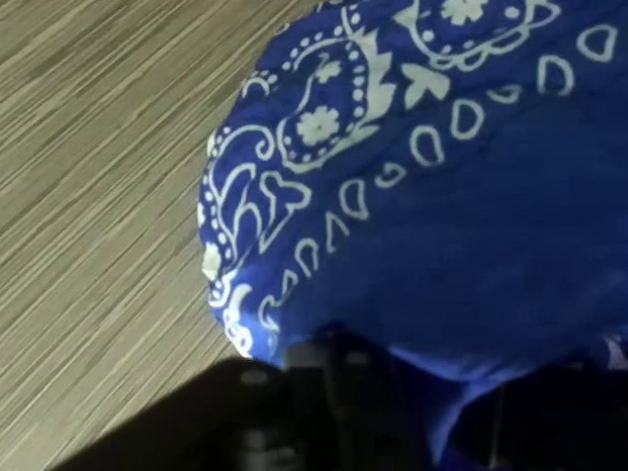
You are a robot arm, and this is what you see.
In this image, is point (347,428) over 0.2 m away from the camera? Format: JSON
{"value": false}
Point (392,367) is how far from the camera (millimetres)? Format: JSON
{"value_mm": 127}
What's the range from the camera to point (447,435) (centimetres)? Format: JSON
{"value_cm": 12.9}
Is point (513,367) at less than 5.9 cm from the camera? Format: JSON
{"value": false}
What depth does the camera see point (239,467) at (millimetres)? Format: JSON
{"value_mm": 119}
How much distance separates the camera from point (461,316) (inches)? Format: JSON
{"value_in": 5.0}
